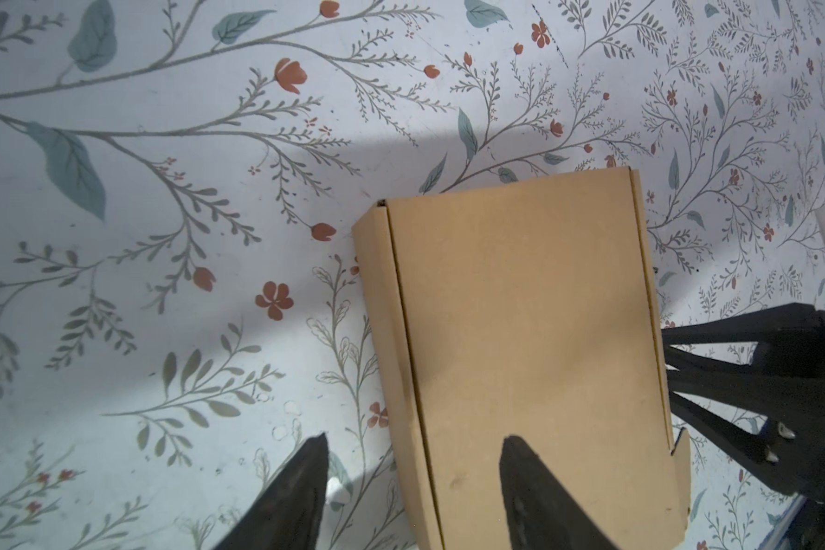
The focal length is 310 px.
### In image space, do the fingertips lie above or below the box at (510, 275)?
below

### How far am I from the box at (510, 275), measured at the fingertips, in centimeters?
7.7 centimeters

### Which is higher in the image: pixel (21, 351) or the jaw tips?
pixel (21, 351)

